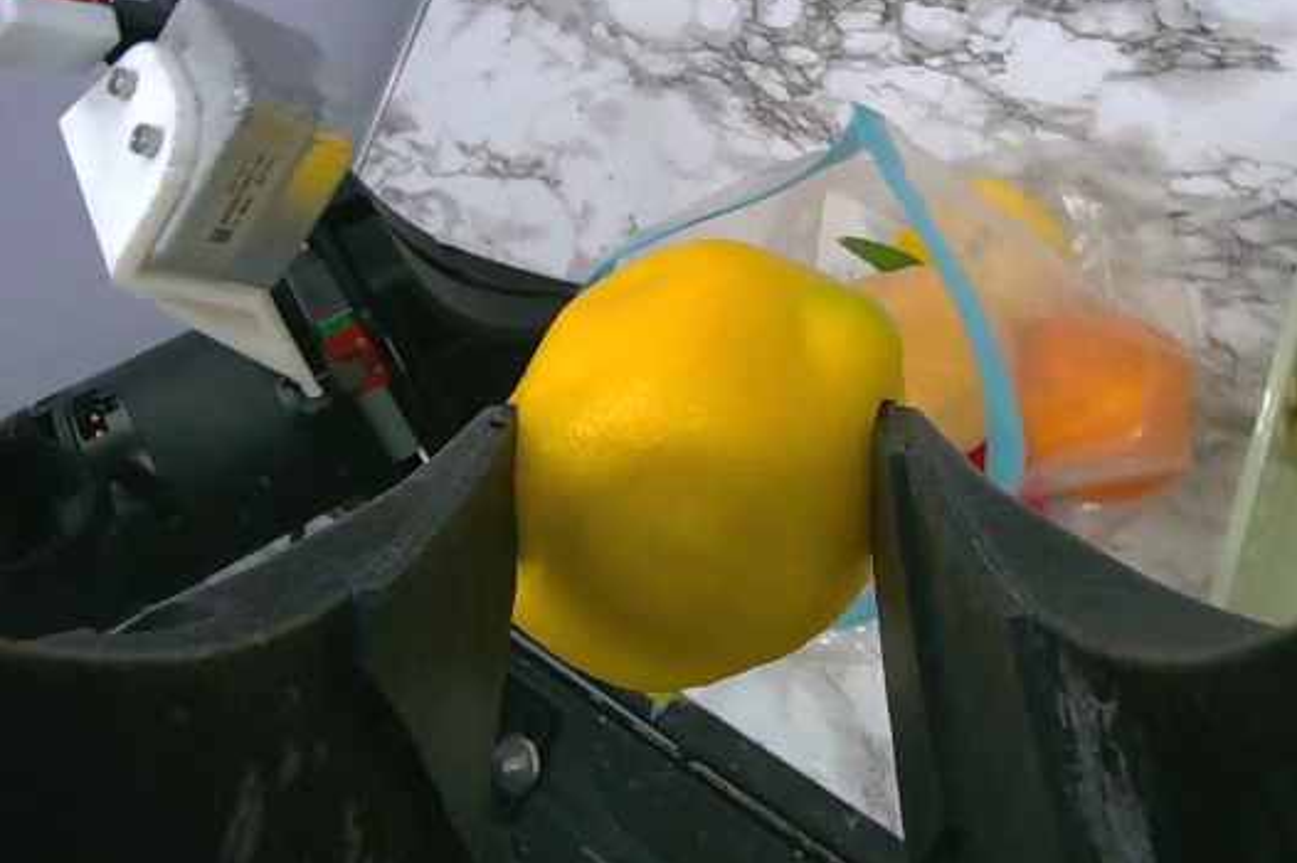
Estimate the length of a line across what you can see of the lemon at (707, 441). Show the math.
True span ~ 6.4 cm
Opposite edges: (707, 242), (707, 681)
Apparent span = 681 - 242 = 439 px
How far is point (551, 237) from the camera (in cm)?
59.2
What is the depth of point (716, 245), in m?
0.149
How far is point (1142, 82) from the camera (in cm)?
44.2
